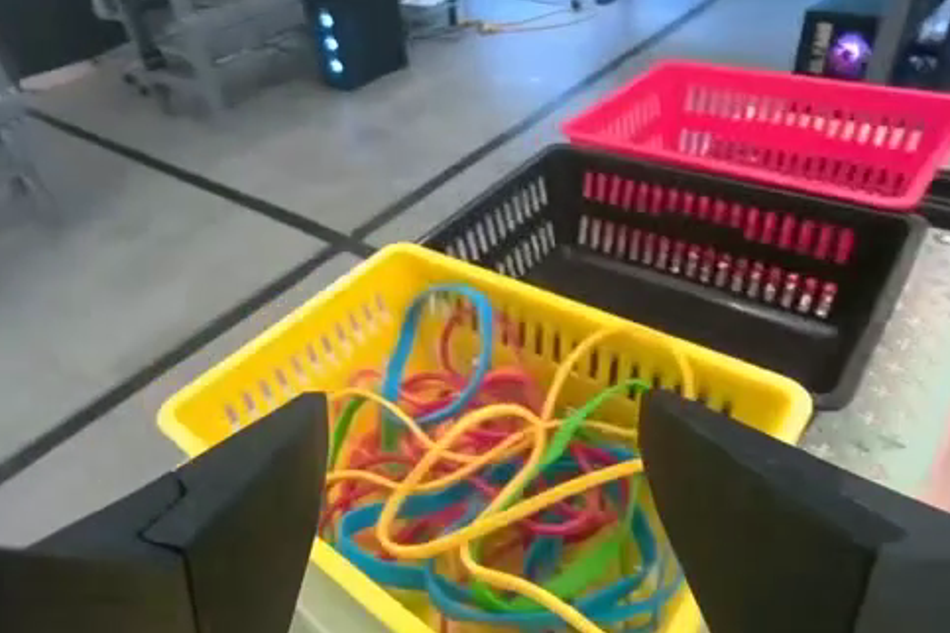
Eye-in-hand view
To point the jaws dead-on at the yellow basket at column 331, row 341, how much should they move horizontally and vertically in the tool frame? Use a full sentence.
Aligning the claw with the yellow basket at column 331, row 341 in the gripper frame takes 4.8 cm left and 3.6 cm down.
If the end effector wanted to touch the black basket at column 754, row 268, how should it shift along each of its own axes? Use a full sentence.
Using the gripper's own axes, the move from the fingertips to the black basket at column 754, row 268 is 12.4 cm right, 2.1 cm down and 16.0 cm forward.
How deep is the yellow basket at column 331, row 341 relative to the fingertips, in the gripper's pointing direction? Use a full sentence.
Only counting the approach direction, the yellow basket at column 331, row 341 is forward of the fingertip plane by 11.7 cm.
